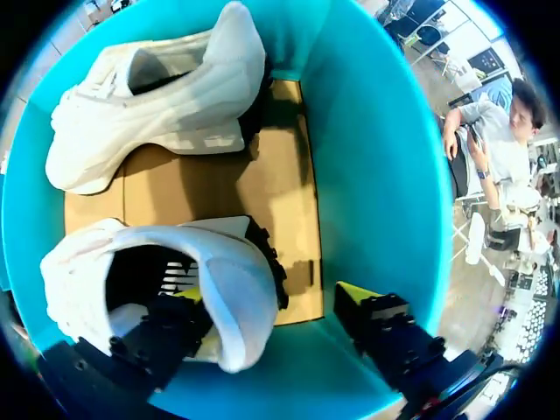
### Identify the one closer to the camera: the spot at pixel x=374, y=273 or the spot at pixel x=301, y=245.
The spot at pixel x=374, y=273.

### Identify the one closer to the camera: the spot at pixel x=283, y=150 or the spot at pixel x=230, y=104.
The spot at pixel x=230, y=104.

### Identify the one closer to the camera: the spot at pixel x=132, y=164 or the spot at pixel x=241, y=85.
The spot at pixel x=241, y=85.

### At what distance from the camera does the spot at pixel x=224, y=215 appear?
Approx. 16.8 centimeters.

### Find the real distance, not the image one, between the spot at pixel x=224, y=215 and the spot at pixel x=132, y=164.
Approx. 12.6 centimeters.

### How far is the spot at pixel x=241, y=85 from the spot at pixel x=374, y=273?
Approx. 14.5 centimeters.

